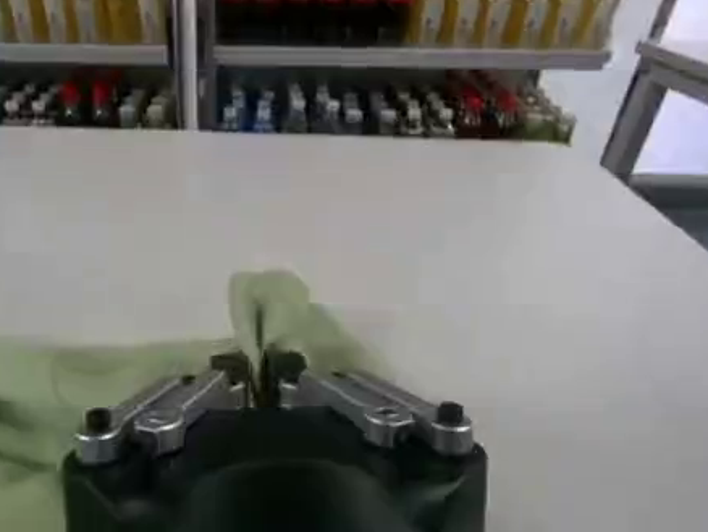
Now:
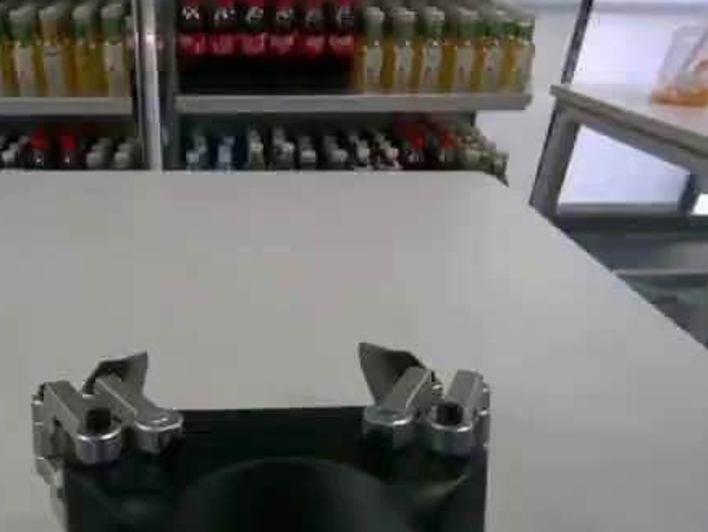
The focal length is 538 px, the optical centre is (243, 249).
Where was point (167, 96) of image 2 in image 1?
[204, 45]
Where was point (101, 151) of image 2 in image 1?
[133, 103]
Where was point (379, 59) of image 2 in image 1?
[439, 8]
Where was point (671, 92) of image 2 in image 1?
out of view
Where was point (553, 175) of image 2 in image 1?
[629, 143]
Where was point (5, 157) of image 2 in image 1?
[35, 107]
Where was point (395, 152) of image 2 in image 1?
[449, 113]
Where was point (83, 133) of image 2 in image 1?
[116, 83]
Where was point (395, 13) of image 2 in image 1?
out of view
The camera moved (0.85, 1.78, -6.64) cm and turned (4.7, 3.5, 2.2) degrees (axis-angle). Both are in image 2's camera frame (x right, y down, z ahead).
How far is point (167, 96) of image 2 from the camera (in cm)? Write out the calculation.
Match in image 1: (204, 45)
Lens distortion: small
Corrected for the turn = (204, 45) rotated by (-4.7, -3.5, -2.2) degrees = (165, 95)
Parallax in x = 165 - 167 = -2 px, too small to triangulate
Depth ≈ 127.9 cm
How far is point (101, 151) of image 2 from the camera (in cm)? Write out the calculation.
Match in image 1: (133, 103)
Lens distortion: small
Corrected for the turn = (133, 103) rotated by (-4.7, -3.5, -2.2) degrees = (96, 153)
Parallax in x = 96 - 101 = -5 px, too small to triangulate
Depth ≈ 143.8 cm
